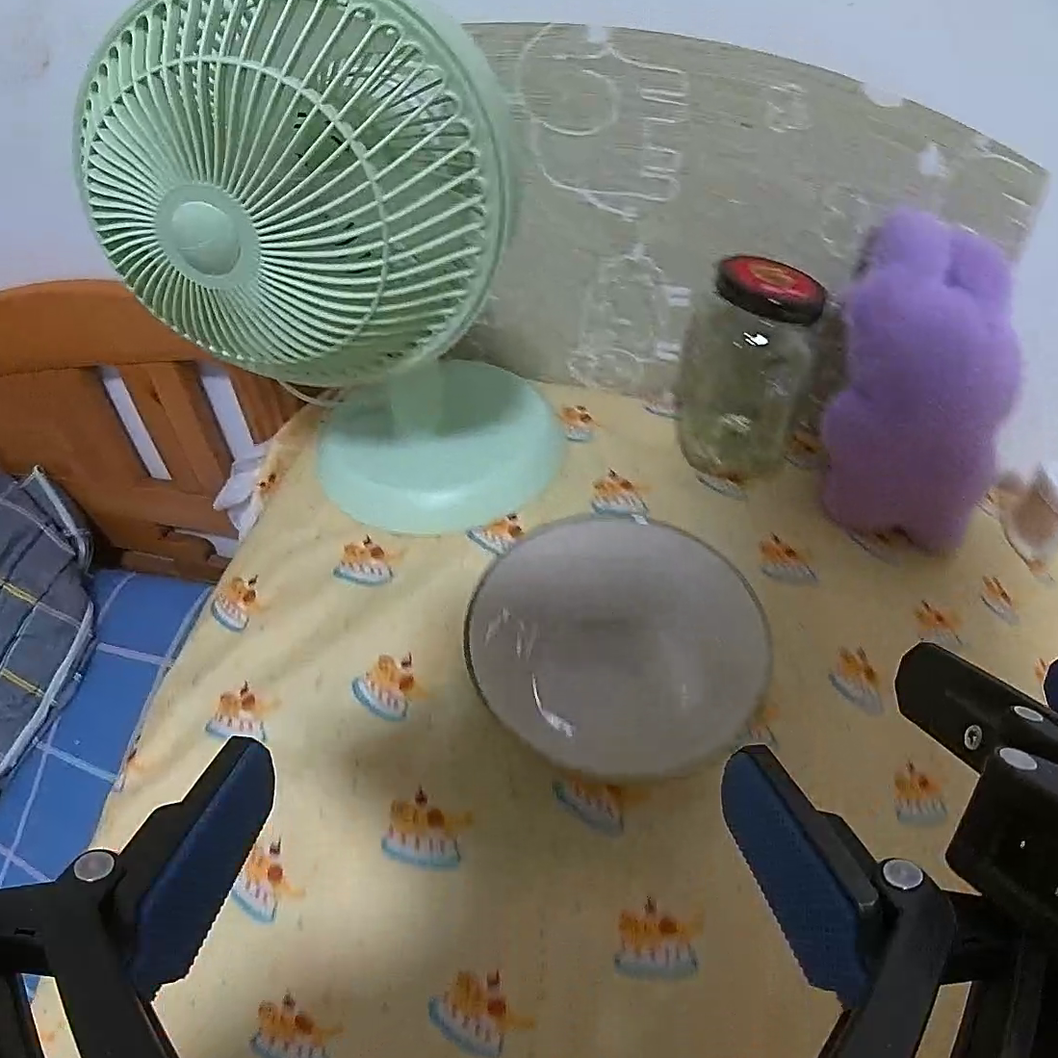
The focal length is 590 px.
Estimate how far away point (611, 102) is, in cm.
27.8
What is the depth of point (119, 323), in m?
0.454
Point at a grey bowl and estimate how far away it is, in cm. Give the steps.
Location: (615, 643)
Edge pixels: (481, 579), (753, 714)
Apparent span = √((753 - 481)² + (714 - 579)²) = 304 px
Real span ≈ 12.6 cm
Depth = focal length · real span / apparent span = 590 · 12.6 / 304 = 24.5 cm
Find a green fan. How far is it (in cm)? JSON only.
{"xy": [297, 185], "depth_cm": 15.8}
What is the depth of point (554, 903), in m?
0.229
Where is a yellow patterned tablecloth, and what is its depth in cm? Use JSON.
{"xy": [509, 947], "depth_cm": 21.8}
